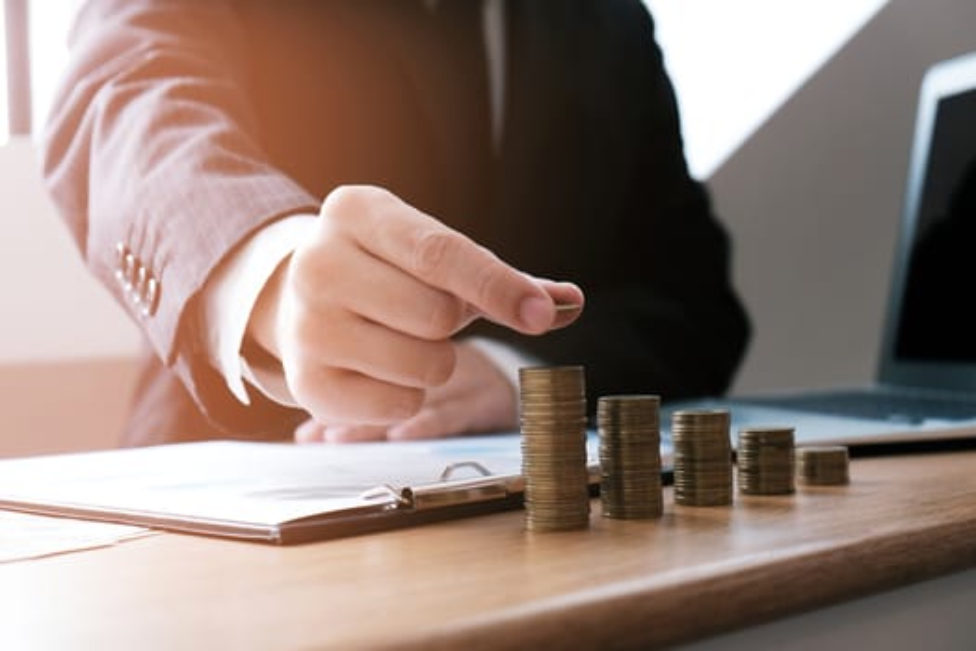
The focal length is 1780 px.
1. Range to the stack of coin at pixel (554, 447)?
62.5 centimeters or so.
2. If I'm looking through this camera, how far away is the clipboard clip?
Around 65.3 centimeters.
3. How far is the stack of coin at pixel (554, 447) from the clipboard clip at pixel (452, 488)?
Around 4.9 centimeters, point to point.
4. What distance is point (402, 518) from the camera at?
63.4 centimeters or so.
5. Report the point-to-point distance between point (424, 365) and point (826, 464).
Just about 17.1 centimeters.
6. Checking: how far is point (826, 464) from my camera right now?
I'd say 72.6 centimeters.
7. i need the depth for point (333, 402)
72.1 centimeters, roughly.
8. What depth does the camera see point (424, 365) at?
Close to 69.4 centimeters.
